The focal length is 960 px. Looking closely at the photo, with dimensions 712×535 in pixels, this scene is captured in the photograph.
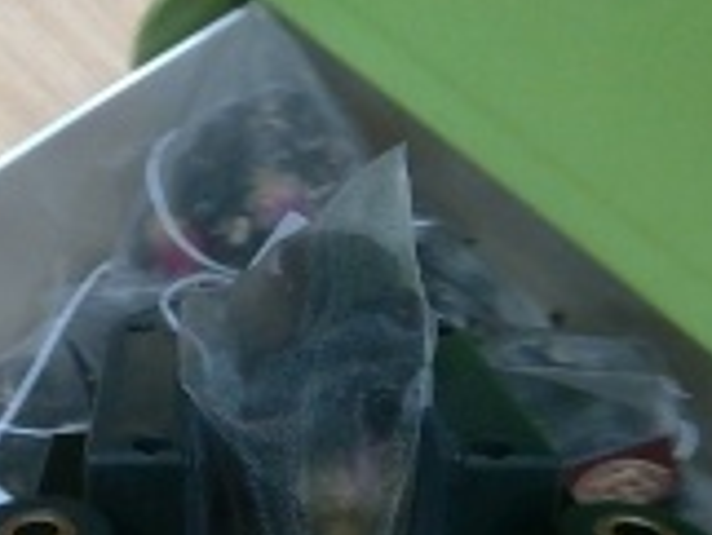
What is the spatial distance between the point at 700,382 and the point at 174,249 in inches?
3.42

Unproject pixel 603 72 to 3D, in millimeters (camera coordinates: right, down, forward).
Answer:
(42, -34, 181)

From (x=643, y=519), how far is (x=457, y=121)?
0.319 ft

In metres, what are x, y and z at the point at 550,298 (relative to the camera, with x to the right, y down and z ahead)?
(0.033, 0.006, 0.176)

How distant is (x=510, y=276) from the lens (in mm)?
182

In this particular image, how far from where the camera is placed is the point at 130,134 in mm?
182

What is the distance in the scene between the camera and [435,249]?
0.189 meters

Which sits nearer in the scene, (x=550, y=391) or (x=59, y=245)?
(x=550, y=391)

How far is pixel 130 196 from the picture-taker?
0.192 m

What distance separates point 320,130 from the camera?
0.585ft

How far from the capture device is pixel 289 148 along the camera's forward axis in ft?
0.576

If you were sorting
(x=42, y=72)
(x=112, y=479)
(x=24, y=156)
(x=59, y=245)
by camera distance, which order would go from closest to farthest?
(x=112, y=479)
(x=24, y=156)
(x=59, y=245)
(x=42, y=72)

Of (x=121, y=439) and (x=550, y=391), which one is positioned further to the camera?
(x=550, y=391)

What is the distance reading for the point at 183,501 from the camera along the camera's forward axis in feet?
0.248

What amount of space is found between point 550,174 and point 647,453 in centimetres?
4.8

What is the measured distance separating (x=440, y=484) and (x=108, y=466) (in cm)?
2.7

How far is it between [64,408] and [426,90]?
8.6 cm

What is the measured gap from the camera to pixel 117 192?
0.621 feet

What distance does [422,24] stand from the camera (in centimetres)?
18.0

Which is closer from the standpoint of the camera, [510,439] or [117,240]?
[510,439]

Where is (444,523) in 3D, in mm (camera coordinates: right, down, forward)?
(7, 21, 79)

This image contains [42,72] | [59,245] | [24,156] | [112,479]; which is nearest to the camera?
[112,479]
